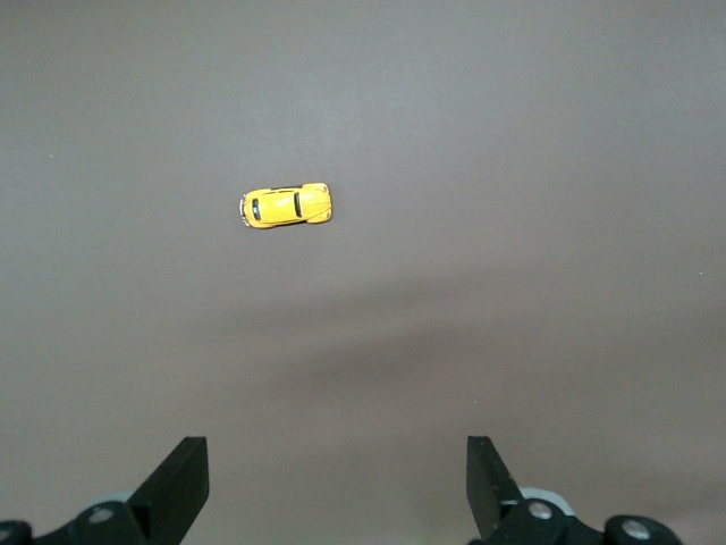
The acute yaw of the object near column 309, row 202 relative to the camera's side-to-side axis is 5°.
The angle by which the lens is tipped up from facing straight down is 10°.
